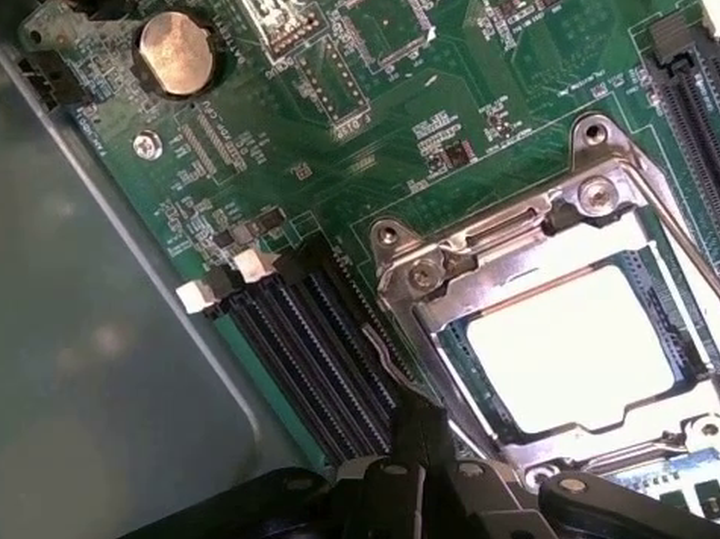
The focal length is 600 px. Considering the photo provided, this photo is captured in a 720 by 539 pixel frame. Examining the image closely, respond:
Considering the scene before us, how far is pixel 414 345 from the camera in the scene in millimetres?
164

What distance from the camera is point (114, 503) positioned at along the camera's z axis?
0.434 ft

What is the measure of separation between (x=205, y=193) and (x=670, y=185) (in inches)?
4.62

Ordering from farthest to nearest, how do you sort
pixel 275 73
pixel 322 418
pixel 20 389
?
pixel 322 418 > pixel 275 73 > pixel 20 389

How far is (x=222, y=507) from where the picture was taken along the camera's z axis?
97 millimetres

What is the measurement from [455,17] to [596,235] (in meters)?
0.059

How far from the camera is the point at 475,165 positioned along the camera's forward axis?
14.5 centimetres

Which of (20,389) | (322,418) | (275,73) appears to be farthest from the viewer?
(322,418)

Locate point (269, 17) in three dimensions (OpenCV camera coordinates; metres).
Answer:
(-0.022, -0.061, 0.142)

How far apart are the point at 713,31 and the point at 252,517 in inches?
4.65

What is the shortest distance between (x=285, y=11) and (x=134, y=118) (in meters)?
0.052

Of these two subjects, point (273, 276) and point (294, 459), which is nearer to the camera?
point (273, 276)

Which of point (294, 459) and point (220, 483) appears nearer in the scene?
point (220, 483)

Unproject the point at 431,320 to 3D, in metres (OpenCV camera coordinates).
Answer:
(0.019, 0.013, 0.155)

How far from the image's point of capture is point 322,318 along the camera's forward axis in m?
0.168

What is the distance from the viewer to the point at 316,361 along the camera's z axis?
174 mm

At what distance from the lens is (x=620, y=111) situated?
132 mm

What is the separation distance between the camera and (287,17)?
14.1 centimetres

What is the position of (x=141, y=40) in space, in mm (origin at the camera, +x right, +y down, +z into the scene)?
(-54, -57, 146)

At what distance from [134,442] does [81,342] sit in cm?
2.7

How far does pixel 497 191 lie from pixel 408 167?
0.075 ft

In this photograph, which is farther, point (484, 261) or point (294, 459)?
point (294, 459)

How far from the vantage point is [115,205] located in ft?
0.551
